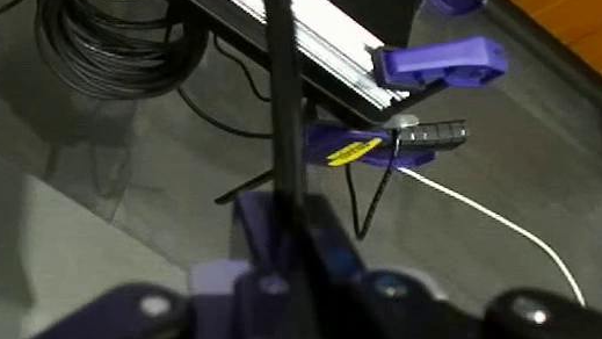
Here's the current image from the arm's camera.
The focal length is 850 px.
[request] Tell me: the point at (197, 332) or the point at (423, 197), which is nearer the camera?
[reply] point at (197, 332)
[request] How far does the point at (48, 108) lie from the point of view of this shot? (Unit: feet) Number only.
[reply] 4.6
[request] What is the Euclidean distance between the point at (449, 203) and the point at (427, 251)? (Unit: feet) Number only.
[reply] 0.5
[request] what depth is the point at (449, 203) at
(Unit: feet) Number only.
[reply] 6.8
